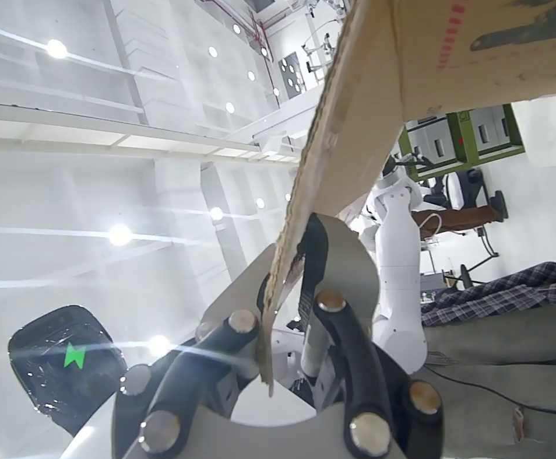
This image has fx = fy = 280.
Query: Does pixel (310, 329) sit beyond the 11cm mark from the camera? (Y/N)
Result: N
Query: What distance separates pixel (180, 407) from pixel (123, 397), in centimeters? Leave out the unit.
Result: 1.9
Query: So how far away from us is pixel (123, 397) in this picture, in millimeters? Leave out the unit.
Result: 66
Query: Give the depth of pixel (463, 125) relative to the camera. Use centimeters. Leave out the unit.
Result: 163.3
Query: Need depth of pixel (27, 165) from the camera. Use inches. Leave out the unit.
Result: 97.6
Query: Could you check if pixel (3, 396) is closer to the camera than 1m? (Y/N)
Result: N
